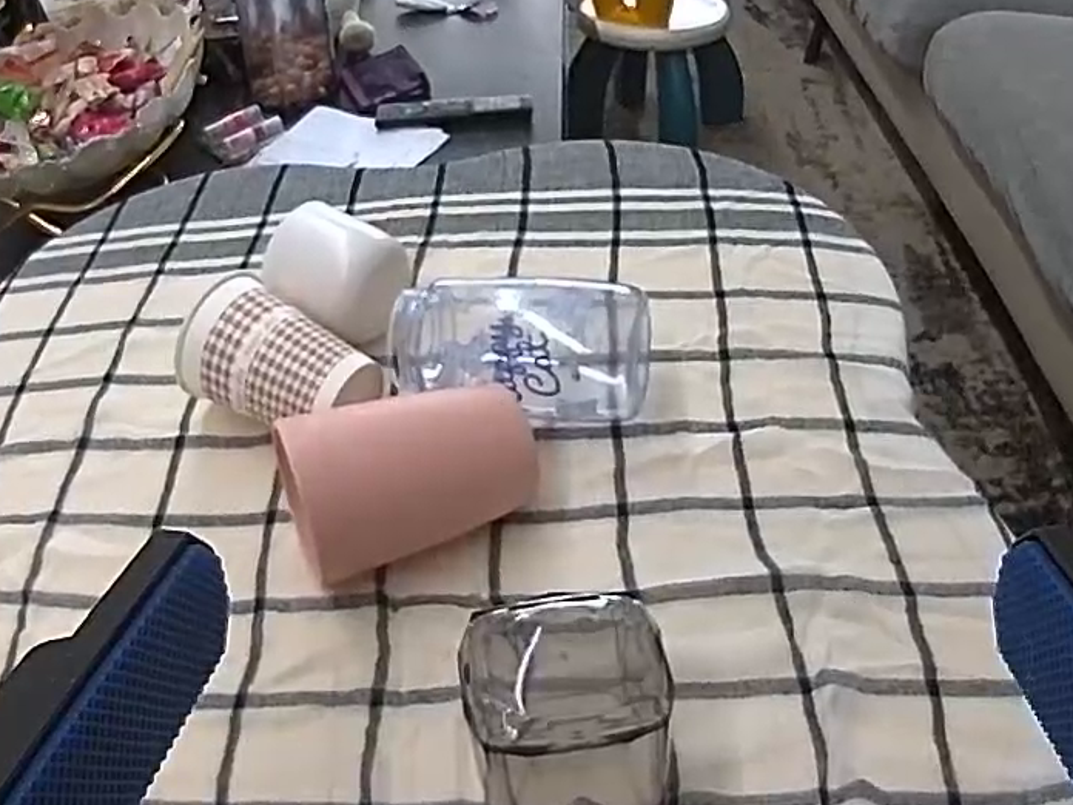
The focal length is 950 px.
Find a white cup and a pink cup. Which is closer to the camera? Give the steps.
White cup: pixel (344, 270), depth ≈ 49.0 cm
Pink cup: pixel (386, 478), depth ≈ 37.0 cm
Compare the depths: 37.0 < 49.0
Closer: pink cup
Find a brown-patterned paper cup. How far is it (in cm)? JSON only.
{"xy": [250, 353], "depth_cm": 43.5}
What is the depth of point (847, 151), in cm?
166.4
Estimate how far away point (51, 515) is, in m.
0.409
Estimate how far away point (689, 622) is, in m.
0.377
